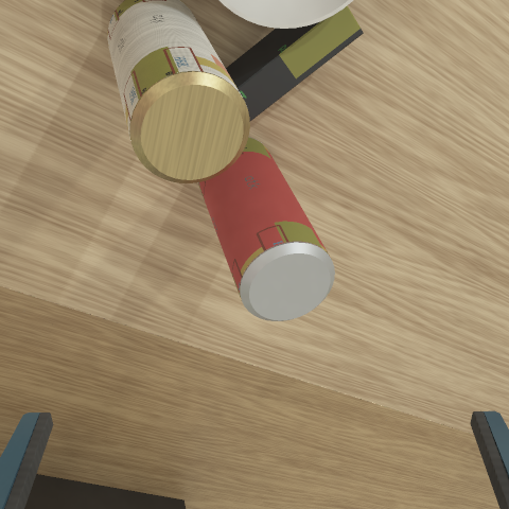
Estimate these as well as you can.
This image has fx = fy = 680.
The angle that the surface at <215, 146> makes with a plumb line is 90°.
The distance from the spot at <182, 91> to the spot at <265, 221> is 103 millimetres.
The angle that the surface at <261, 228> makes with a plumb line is 0°.
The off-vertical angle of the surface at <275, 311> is 90°.
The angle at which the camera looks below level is 52°.
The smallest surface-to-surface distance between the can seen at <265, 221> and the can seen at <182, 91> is 53 millimetres.
